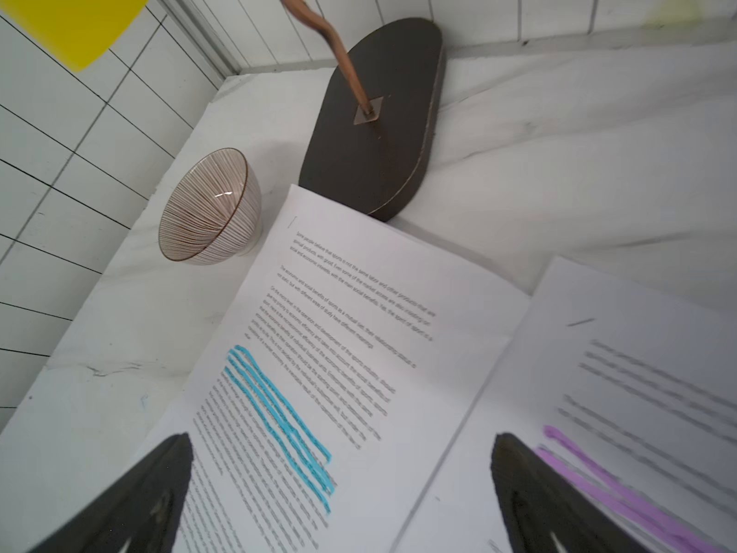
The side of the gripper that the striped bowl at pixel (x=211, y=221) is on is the left.
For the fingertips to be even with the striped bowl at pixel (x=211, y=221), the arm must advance 26.2 cm.
